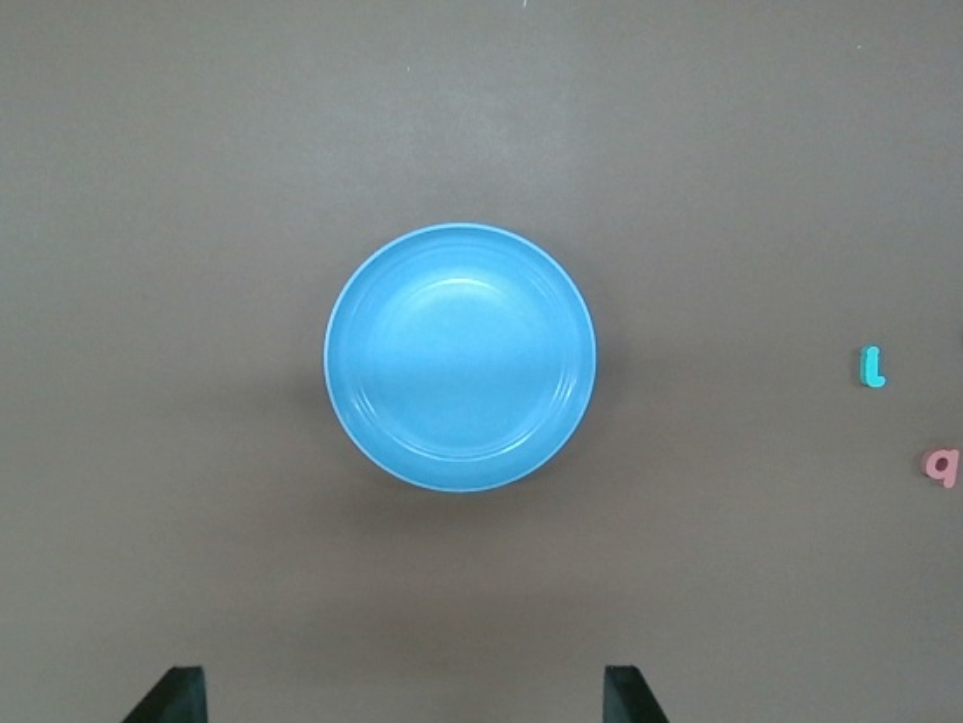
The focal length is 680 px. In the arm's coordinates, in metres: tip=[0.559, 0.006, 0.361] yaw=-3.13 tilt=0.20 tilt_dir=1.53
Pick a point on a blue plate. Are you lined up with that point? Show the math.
Blue plate: at (460, 356)
Going straight down, the gripper lands at: (439, 371)
Gap right in the image ≈ 0.016 m
Gap up in the image ≈ 0.011 m
Image right, in the arm's axes = (cos(yaw), sin(yaw)) = (cos(-3.13), sin(-3.13)) = (-1.000, -0.012)
Image up, in the arm's axes = (-sin(yaw), cos(yaw)) = (0.012, -1.000)
Move = gap right × image right + gap up × image up = 0.016 × (-1.000, -0.012) + 0.011 × (0.012, -1.000) = (-0.016, -0.011) m
New position = tip + move = (0.559, 0.006) + (-0.016, -0.011) = (0.543, -0.005) m
Distance to move = √((-0.016)² + (-0.011)²) = 0.019 m
Lined up (within 0.02 m)? 0.019 < 0.02, so yes
